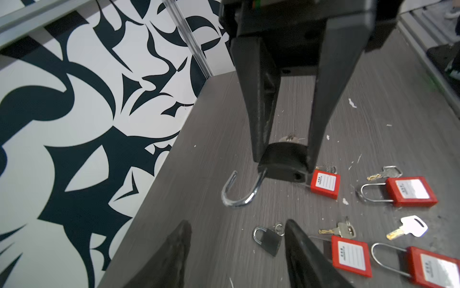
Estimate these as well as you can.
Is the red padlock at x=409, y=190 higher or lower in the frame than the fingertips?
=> Higher.
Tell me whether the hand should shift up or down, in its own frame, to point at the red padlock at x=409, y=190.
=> Down.
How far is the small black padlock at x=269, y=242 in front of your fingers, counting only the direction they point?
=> 11.9 cm.
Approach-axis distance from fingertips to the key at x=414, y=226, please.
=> 9.2 cm.
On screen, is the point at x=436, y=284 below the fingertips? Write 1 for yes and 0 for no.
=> 1.
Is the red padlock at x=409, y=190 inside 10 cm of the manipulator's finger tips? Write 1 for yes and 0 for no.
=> 0
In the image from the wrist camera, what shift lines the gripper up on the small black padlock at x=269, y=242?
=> 6.2 cm to the right, 20.1 cm down.
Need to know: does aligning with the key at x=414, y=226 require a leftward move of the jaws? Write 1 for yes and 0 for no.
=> 0
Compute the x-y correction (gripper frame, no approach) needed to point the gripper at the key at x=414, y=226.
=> 26.5 cm to the right, 12.8 cm down.
